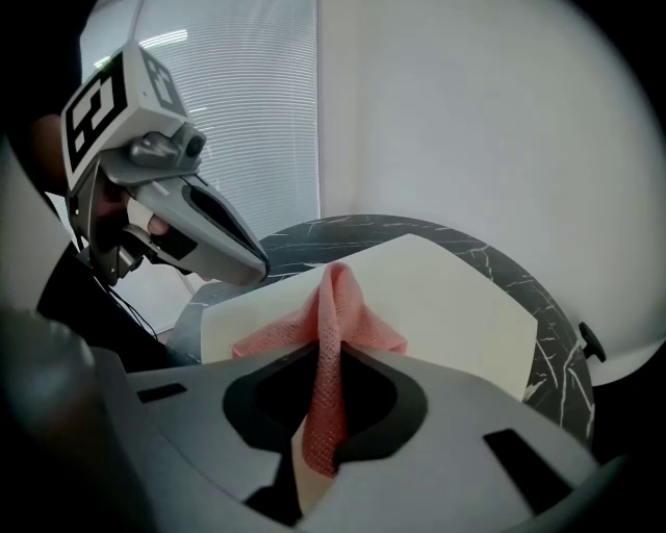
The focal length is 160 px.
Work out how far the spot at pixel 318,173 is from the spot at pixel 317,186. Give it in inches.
3.8in.
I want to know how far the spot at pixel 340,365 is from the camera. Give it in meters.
0.090m.
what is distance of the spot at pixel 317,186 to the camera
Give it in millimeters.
1057mm.
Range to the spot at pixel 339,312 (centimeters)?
12.3cm.
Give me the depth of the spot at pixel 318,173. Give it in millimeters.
1004mm.
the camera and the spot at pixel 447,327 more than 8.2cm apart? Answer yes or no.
Yes.
